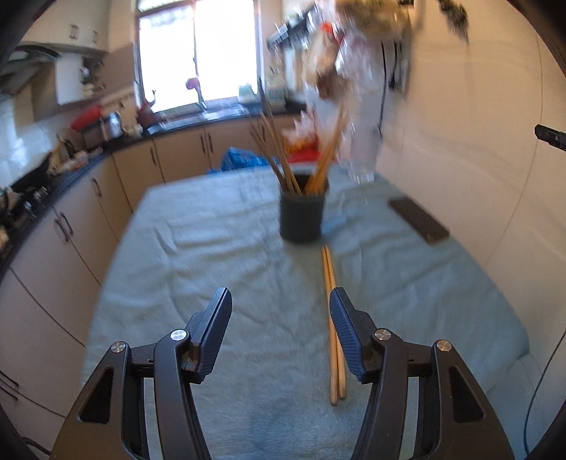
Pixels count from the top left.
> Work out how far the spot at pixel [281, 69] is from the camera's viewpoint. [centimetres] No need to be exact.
143 centimetres or so.
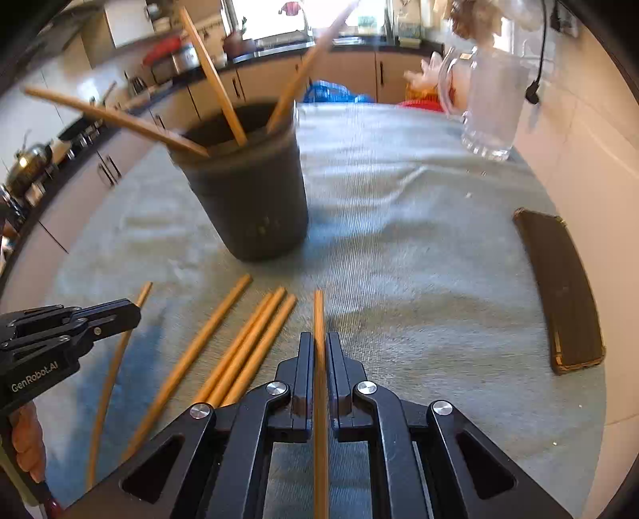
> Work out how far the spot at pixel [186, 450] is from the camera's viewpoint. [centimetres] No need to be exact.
5 centimetres or so.
